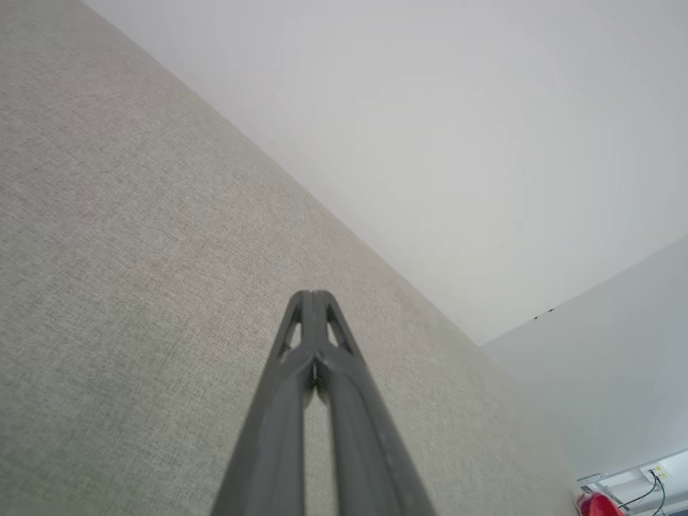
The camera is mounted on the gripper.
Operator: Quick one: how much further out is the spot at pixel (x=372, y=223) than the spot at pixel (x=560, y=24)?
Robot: 8.3 in, approximately.
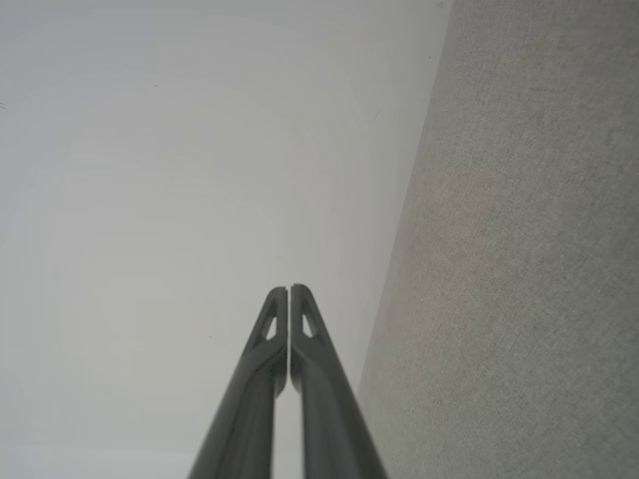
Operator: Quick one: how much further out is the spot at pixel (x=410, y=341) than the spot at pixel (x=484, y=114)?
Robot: 4.6 in, approximately.
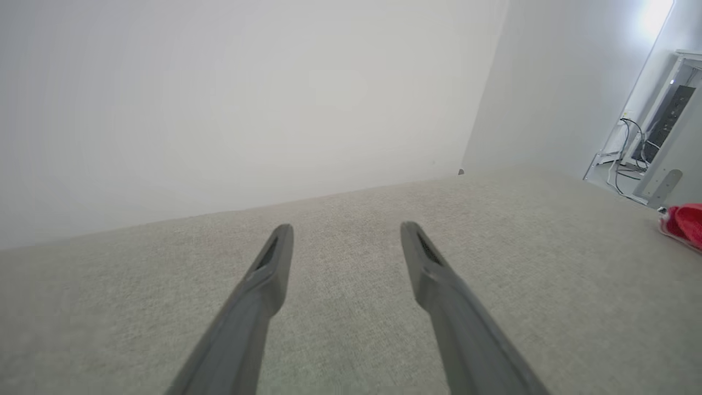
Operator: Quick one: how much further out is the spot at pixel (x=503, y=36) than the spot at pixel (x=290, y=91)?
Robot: 6.9 in, approximately.
